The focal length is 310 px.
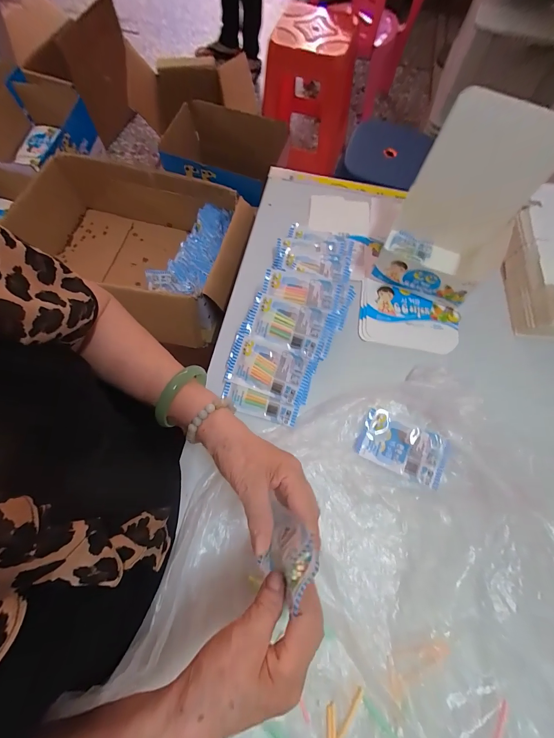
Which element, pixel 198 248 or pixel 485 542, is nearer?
pixel 485 542

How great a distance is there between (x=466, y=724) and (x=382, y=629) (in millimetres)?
106

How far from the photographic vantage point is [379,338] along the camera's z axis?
1.495 ft

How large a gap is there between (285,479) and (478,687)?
0.303 m

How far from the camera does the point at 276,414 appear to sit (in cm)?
40.4

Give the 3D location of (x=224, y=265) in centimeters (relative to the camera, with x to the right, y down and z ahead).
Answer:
(-11.0, -21.8, 63.7)

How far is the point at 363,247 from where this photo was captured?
51.1cm

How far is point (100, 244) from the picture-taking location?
0.783m

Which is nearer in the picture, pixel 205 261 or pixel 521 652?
pixel 521 652

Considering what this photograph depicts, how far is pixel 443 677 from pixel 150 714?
298 millimetres

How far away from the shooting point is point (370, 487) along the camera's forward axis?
37.7cm

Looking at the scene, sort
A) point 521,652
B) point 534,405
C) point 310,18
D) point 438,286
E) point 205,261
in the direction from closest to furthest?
1. point 521,652
2. point 438,286
3. point 534,405
4. point 205,261
5. point 310,18

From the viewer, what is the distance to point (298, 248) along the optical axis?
0.471m

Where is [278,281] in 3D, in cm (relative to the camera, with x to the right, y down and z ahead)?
(0.1, -12.0, 41.8)

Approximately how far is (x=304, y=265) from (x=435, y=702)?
0.528m

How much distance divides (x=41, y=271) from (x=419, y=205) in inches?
20.18

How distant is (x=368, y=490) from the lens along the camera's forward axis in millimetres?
376

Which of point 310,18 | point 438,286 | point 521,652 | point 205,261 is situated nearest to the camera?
point 521,652

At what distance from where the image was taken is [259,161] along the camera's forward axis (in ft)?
3.351

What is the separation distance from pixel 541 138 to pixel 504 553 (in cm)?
46.8

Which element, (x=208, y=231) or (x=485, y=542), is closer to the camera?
(x=485, y=542)

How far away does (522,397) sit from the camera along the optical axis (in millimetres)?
536

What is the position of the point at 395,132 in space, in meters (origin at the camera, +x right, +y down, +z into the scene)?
(0.423, -0.850, 1.110)
